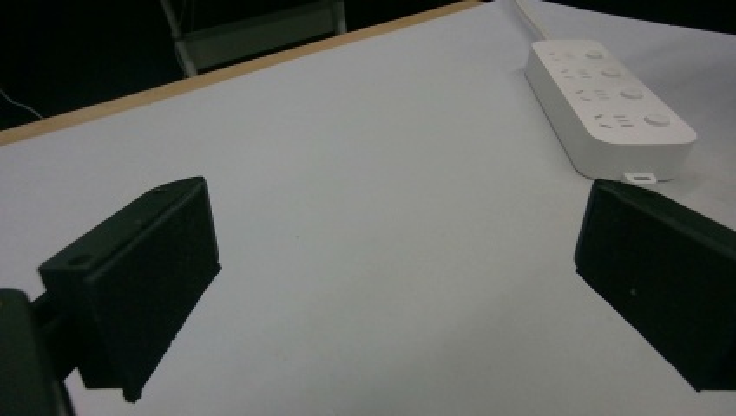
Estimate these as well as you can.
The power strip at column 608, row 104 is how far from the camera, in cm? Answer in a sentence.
Measured from the camera, the power strip at column 608, row 104 is 28.7 cm away.
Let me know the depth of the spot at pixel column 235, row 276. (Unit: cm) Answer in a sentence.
In camera coordinates, the spot at pixel column 235, row 276 has a depth of 22.7 cm.
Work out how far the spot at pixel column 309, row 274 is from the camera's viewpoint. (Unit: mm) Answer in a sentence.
The range from the camera to the spot at pixel column 309, row 274 is 224 mm.
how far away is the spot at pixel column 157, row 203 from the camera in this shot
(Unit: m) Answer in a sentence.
Looking through the camera, the spot at pixel column 157, row 203 is about 0.078 m away.
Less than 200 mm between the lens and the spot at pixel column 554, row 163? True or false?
false
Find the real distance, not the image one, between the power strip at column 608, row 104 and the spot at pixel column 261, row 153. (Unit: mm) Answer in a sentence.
The distance of the power strip at column 608, row 104 from the spot at pixel column 261, row 153 is about 283 mm.
